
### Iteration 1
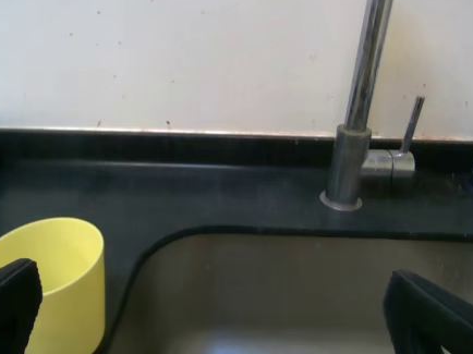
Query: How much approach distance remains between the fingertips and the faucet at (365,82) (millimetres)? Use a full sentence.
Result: In the gripper's forward direction, the gap from the tips to the faucet at (365,82) measures 283mm.

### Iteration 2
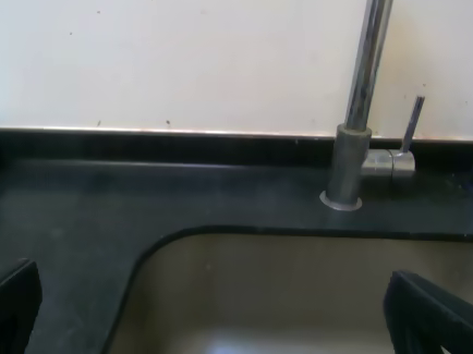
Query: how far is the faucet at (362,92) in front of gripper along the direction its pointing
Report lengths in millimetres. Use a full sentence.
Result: In the gripper's forward direction, the gap from the tips to the faucet at (362,92) measures 284mm.
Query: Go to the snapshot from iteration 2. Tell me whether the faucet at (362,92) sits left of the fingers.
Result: No.

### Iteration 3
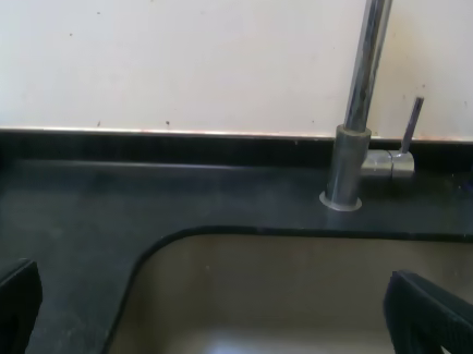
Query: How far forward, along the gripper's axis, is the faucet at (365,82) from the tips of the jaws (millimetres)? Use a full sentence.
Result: Moving straight along its axis, the tool tip reaches the level of the faucet at (365,82) after 283mm.

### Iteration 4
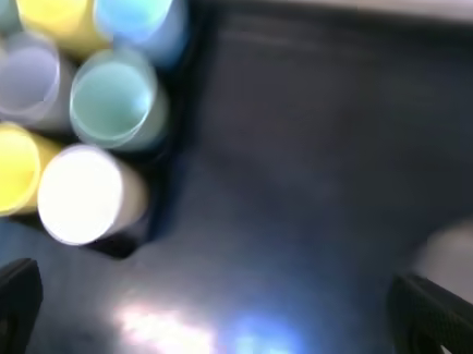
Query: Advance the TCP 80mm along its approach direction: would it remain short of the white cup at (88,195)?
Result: Yes.
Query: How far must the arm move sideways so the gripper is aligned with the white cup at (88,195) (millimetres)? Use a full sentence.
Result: Lining my fingers up with the white cup at (88,195) takes a sideways move of 105mm left.
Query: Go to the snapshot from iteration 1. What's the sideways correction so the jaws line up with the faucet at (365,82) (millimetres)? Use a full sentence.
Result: The lateral offset of the faucet at (365,82) from the gripper fingertips is 145mm right.
